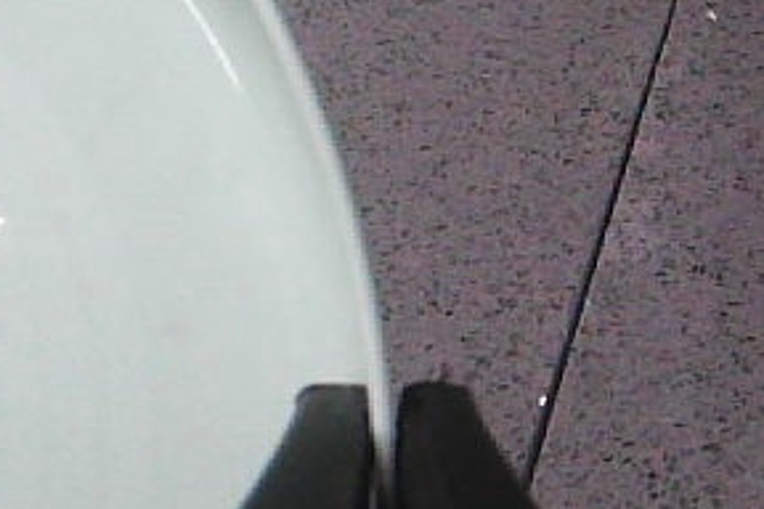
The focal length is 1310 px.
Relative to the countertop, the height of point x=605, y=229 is 0.0 centimeters.
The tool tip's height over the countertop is 18.2 centimeters.
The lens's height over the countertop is 28.4 centimeters.
